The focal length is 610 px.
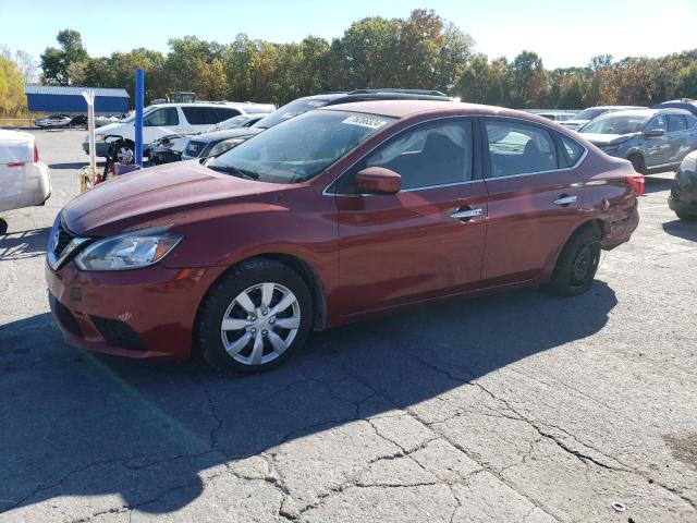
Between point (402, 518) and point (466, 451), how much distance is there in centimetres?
64

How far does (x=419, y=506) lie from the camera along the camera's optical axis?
269 centimetres

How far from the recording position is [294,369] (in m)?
3.93

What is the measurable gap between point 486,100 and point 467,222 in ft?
178

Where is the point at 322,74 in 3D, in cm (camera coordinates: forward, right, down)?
(5944, -248, -1812)

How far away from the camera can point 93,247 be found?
3484mm

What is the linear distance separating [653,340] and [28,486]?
4.24 m

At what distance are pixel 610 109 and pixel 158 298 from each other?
18.4 metres

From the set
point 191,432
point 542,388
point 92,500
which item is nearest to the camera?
point 92,500

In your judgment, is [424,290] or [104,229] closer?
[104,229]

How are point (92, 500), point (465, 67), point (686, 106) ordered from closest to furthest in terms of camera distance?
point (92, 500) < point (686, 106) < point (465, 67)

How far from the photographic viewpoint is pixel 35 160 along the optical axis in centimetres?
719

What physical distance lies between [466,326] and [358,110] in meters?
1.87

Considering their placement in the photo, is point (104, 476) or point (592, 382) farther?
point (592, 382)

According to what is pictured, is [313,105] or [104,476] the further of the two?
[313,105]

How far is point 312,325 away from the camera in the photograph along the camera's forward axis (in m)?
4.10

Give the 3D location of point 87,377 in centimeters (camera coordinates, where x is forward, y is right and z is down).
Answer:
(371, -158, 70)

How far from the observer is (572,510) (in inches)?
107

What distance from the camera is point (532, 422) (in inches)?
135

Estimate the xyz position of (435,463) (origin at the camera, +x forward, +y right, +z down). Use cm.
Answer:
(300, 42, 99)

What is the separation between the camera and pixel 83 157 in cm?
1925

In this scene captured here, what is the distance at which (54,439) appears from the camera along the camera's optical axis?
3.04 m

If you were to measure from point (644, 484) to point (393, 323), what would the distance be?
7.38 feet
